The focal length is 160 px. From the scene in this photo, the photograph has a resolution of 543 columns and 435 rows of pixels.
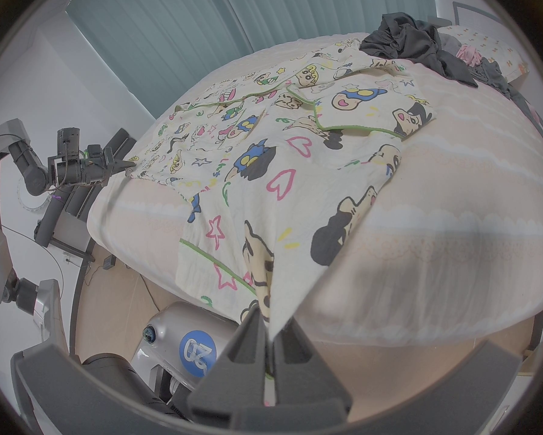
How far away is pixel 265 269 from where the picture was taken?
0.086 meters

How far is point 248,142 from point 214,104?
0.226 m

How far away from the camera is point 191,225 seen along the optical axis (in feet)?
0.430

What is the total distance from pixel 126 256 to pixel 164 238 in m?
0.137

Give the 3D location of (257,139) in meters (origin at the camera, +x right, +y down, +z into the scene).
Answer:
(-0.014, -0.081, 0.153)

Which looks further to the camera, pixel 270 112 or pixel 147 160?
pixel 147 160

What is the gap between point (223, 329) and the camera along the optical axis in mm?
274

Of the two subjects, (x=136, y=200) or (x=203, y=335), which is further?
(x=203, y=335)

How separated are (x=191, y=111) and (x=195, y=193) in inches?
11.51

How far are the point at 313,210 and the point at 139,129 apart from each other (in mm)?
2604

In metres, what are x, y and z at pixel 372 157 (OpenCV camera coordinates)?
(0.074, -0.044, 0.100)

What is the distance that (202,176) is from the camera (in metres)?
0.163

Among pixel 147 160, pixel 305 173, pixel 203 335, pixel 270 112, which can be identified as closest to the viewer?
pixel 305 173

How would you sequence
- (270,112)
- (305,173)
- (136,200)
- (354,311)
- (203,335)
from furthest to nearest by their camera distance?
(203,335) → (136,200) → (270,112) → (305,173) → (354,311)

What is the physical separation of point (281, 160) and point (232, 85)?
1.497ft

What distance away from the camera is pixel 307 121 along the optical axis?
14.3cm

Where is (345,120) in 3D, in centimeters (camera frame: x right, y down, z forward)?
(7.2, -9.3, 12.9)

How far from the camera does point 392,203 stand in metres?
0.091

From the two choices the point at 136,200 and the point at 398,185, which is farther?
the point at 136,200

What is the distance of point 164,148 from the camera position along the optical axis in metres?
0.293

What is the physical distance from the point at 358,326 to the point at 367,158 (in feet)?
0.368

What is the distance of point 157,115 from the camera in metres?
1.668

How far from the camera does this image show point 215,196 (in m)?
0.137
